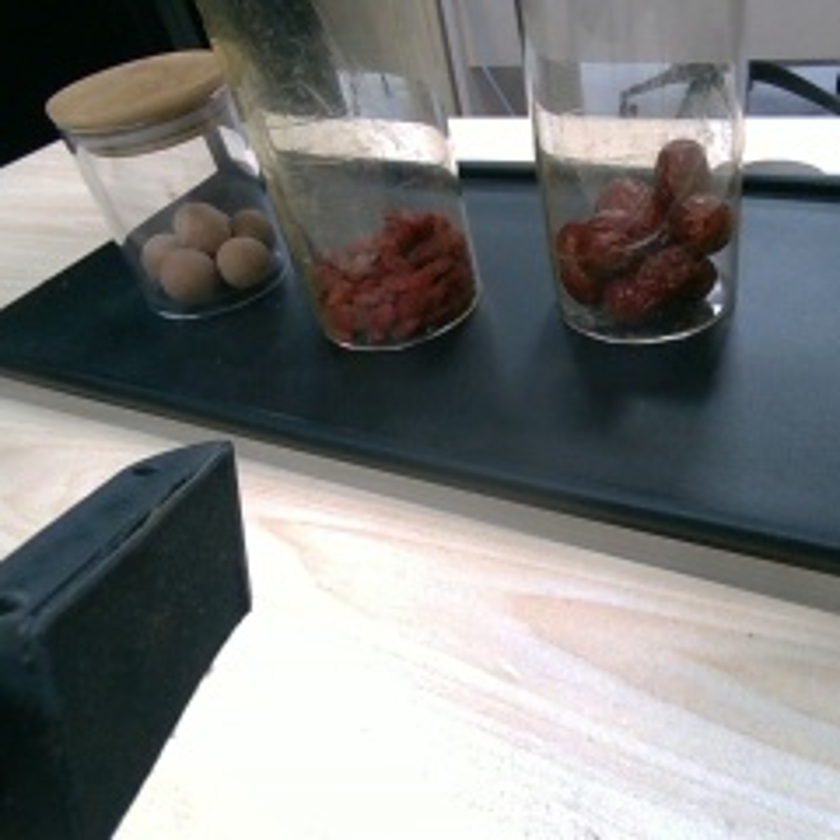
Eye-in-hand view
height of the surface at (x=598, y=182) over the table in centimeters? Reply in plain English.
Its height is 6.7 centimetres.
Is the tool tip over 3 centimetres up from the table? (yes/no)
yes
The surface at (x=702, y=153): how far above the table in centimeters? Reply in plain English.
It's 7.1 centimetres up.
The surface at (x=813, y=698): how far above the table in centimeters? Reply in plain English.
Its height is 0.0 centimetres.
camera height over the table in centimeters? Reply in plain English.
The camera is at 16.0 centimetres.
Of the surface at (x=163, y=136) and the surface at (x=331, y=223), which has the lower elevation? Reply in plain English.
It's the surface at (x=331, y=223).
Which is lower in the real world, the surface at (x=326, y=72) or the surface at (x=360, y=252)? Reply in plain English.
The surface at (x=360, y=252) is lower.
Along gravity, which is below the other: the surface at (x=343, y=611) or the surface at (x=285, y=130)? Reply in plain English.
The surface at (x=343, y=611) is lower.
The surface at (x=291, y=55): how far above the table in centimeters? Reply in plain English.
It's 11.1 centimetres up.
